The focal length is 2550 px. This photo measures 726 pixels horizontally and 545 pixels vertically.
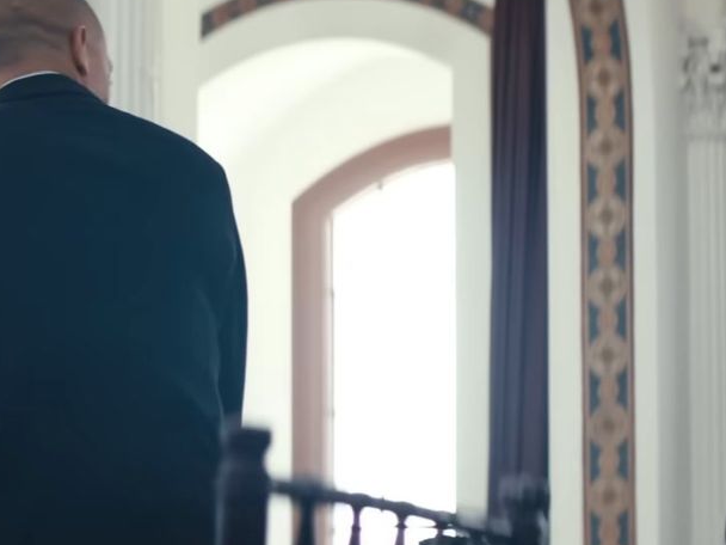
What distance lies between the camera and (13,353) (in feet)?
9.51

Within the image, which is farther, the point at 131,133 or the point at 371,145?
the point at 371,145

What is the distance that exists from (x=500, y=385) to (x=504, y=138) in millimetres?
951

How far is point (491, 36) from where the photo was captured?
9957 mm

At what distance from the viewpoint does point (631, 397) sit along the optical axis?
9.03 metres

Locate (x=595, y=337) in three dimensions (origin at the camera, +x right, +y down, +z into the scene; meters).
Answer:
(0.83, 0.23, 9.16)

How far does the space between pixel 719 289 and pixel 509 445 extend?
3.83 feet

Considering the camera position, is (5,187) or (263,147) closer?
(5,187)

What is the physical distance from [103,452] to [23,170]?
0.36 metres

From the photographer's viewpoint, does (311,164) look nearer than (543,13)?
No

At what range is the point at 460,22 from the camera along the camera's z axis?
1013cm

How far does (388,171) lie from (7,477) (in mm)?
9092

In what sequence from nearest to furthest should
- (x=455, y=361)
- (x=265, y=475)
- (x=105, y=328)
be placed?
1. (x=265, y=475)
2. (x=105, y=328)
3. (x=455, y=361)

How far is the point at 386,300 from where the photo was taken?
12101 mm

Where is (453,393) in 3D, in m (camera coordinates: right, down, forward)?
(0.42, 0.57, 11.94)

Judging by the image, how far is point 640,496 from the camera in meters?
8.97

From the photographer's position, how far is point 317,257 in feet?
39.6

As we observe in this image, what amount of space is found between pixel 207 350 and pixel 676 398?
242 inches

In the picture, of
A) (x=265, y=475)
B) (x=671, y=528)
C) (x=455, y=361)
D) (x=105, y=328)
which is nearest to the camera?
(x=265, y=475)

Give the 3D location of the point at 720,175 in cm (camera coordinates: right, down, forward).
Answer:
(127, -35, 911)

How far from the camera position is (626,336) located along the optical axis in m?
9.07

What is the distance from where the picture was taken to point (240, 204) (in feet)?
39.0

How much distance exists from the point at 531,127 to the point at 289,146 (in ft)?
8.09
